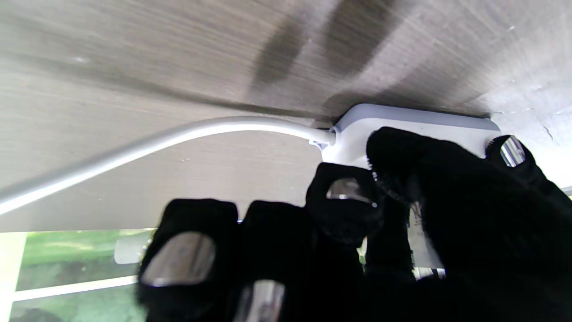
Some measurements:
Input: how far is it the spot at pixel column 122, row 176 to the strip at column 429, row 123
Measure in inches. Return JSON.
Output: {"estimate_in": 8.1}
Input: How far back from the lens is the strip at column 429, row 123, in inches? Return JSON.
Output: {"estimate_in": 5.0}
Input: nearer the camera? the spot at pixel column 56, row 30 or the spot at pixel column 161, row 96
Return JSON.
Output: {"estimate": "spot at pixel column 56, row 30"}
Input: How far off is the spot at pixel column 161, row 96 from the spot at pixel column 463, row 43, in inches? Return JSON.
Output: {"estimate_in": 4.7}
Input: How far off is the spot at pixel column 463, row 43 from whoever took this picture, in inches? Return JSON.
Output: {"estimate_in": 3.6}
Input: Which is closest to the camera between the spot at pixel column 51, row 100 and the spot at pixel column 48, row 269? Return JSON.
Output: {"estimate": "spot at pixel column 51, row 100"}
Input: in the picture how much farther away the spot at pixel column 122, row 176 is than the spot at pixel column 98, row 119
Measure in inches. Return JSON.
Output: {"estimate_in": 2.7}
